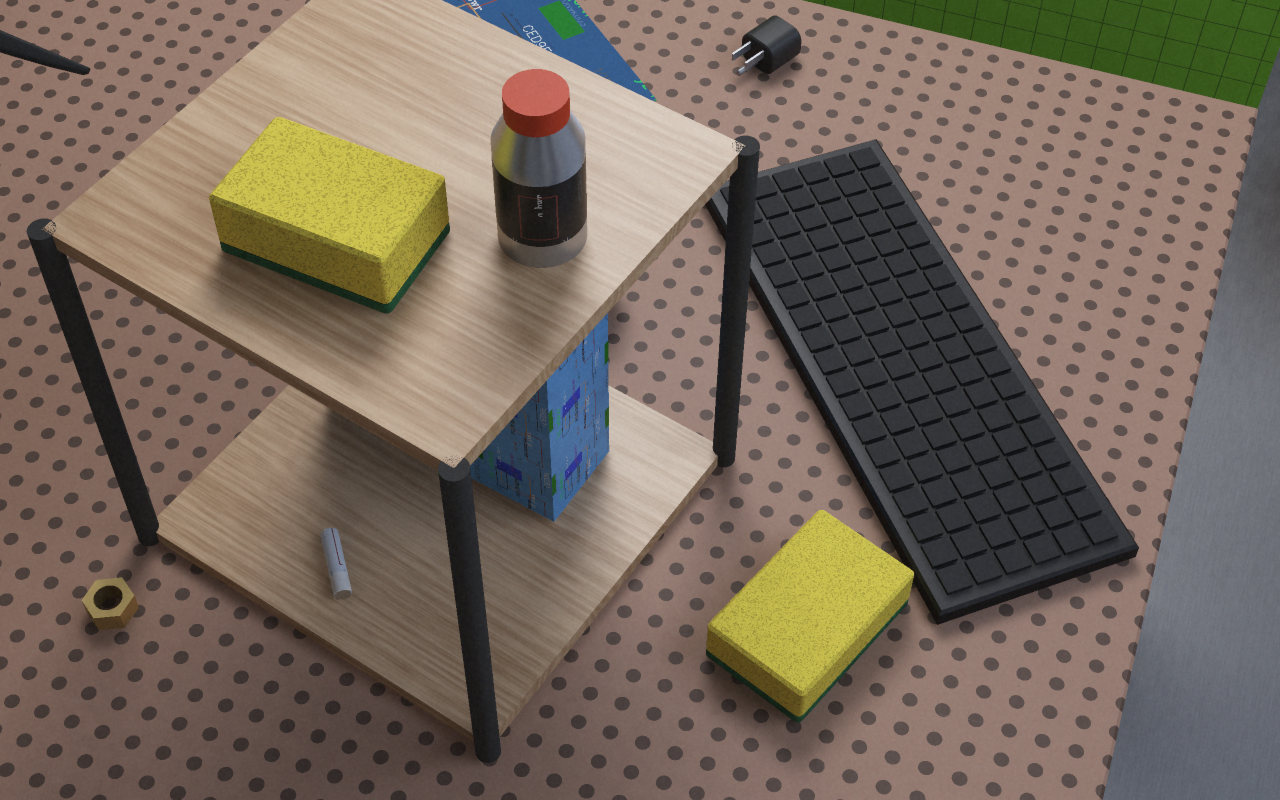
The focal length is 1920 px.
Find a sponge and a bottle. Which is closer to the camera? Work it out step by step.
Sponge: at (808, 615), depth ≈ 107.0 cm
Bottle: at (539, 171), depth ≈ 86.1 cm
Compare the depths: 86.1 < 107.0
Closer to the camera: bottle
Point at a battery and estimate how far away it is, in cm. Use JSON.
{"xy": [336, 564], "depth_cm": 110.3}
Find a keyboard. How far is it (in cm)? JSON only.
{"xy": [921, 387], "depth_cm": 118.8}
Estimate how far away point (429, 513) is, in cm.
113.7
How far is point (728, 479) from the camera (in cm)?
116.6
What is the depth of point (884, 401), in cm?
118.2
